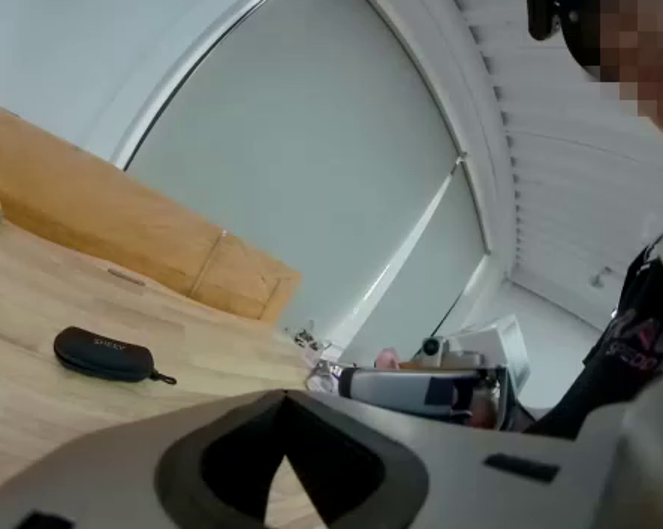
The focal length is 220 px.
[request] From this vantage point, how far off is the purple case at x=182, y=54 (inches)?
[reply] I can't spot any purple case.
